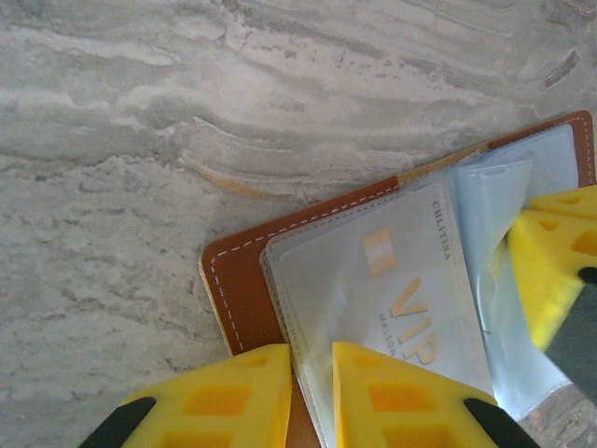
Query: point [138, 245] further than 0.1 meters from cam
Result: no
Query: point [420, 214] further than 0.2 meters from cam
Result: no
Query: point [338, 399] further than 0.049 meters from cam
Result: yes
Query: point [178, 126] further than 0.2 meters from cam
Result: no
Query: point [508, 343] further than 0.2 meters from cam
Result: no
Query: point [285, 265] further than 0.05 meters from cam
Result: yes
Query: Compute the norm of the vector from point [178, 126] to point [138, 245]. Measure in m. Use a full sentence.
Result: The direct distance between point [178, 126] and point [138, 245] works out to 0.027 meters.
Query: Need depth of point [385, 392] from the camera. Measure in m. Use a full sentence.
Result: Point [385, 392] lies at roughly 0.070 meters from the camera.
